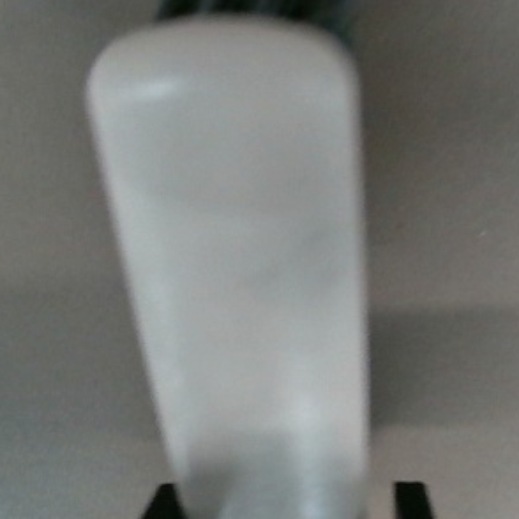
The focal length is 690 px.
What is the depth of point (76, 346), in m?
0.176
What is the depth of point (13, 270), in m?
0.165
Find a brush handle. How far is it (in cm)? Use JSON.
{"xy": [223, 115], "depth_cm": 10.0}
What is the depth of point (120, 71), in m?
0.100
